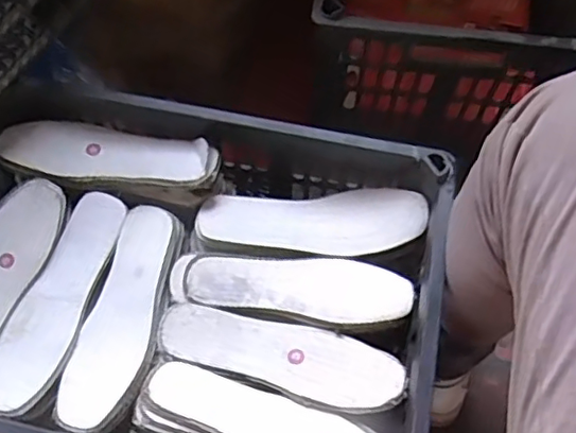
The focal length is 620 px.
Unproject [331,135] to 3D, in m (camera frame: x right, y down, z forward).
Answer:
(0.043, -0.081, 0.622)

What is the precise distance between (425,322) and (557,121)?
0.214 metres

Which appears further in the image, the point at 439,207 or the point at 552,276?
the point at 439,207

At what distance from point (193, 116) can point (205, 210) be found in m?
0.098

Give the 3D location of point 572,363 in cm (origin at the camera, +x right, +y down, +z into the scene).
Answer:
(17.1, 8.9, 37.4)

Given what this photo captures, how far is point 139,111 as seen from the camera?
0.655 metres

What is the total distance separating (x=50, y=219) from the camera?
63.1 centimetres

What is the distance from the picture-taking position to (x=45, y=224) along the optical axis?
628 mm

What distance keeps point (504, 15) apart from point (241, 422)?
73.6cm

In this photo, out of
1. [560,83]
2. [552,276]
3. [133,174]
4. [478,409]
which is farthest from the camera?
[478,409]

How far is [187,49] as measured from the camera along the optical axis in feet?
2.830

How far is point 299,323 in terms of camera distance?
0.606 m

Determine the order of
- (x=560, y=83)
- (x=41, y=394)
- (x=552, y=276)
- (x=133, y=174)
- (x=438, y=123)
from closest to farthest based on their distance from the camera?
(x=552, y=276) → (x=560, y=83) → (x=41, y=394) → (x=133, y=174) → (x=438, y=123)

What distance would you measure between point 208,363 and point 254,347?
46 mm

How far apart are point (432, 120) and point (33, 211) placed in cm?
52.5

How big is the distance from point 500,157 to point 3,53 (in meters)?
0.477

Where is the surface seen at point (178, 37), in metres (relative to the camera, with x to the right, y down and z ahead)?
(-0.150, -0.244, 0.855)

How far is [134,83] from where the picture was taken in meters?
0.884

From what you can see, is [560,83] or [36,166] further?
[36,166]

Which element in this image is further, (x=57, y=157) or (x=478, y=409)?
(x=478, y=409)

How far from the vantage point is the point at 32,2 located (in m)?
0.584

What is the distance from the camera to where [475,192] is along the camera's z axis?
0.481 m

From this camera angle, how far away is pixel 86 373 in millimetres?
577
